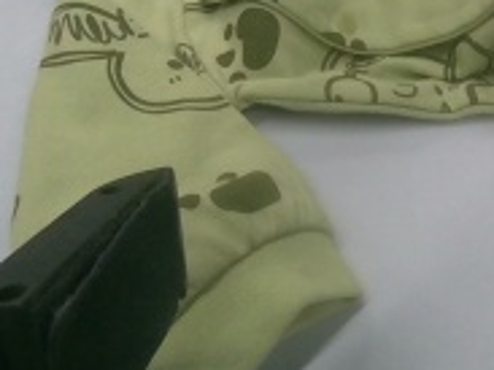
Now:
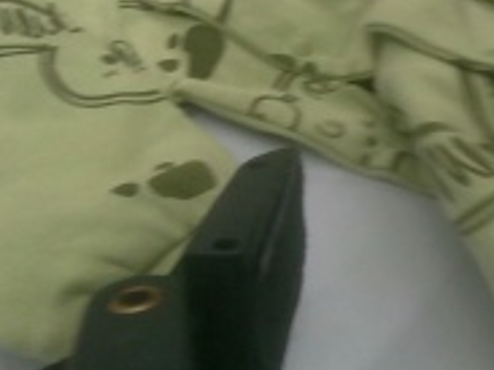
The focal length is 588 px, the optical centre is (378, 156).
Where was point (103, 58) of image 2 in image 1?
[169, 63]
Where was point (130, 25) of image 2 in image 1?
[194, 28]
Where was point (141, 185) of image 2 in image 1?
[203, 196]
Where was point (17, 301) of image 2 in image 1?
hidden
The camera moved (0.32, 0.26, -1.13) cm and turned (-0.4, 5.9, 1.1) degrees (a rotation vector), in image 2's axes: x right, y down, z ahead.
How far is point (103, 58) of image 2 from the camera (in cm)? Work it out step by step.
In image 1: (169, 63)
Lens distortion: small
Without the rotation = (169, 63) rotated by (0.4, -5.9, -1.1) degrees = (96, 59)
Shift in x = 96 − 103 = -7 px, too small to triangulate
Estimated depth ≈ 20.6 cm
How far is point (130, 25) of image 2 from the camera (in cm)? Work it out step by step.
In image 1: (194, 28)
Lens distortion: small
Without the rotation = (194, 28) rotated by (0.4, -5.9, -1.1) degrees = (122, 23)
Shift in x = 122 − 130 = -8 px, too small to triangulate
Estimated depth ≈ 23.8 cm
